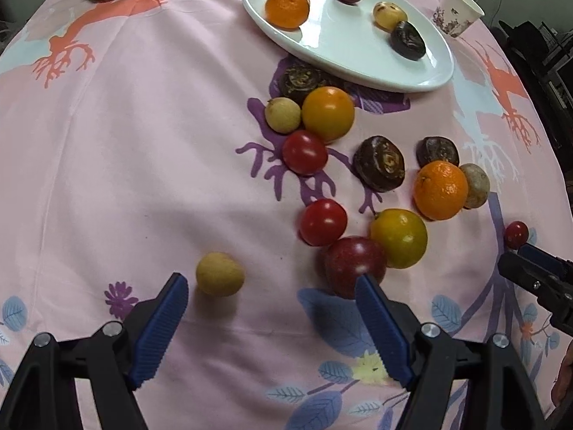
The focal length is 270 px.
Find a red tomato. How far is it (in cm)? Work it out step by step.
Position in the image: (325, 218)
Endpoints: (300, 222), (346, 222)
Span in pixels = 346 − 300 = 46 px
True span ≈ 3.0 cm
Distance = focal length × true span ÷ span in pixels = 270 × 3.0 ÷ 46 = 17.6 cm
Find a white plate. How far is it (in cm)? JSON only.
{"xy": [339, 39], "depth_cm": 24.4}
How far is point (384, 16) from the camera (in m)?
0.246
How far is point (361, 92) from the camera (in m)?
0.224
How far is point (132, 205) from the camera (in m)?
0.168
